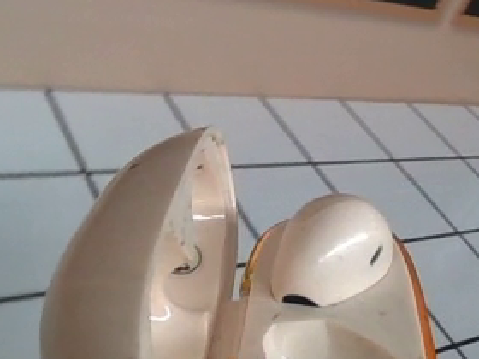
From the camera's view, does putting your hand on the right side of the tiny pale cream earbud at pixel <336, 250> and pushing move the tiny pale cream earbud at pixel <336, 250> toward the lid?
yes

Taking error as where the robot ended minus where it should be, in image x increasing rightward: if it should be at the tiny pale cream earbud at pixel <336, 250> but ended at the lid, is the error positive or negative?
negative

